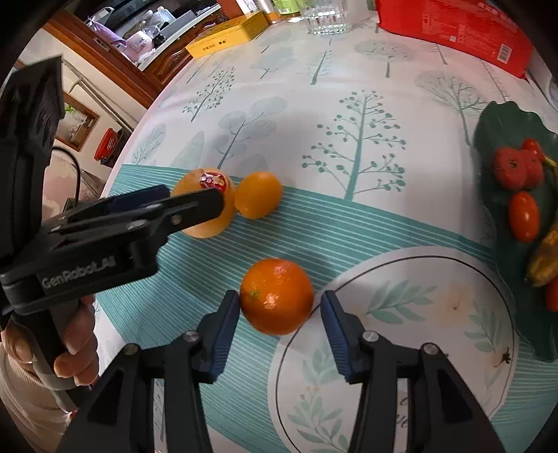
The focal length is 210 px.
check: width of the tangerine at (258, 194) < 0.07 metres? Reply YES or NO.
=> YES
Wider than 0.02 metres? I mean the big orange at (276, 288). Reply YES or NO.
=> YES
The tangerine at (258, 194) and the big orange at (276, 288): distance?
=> roughly 0.070 metres
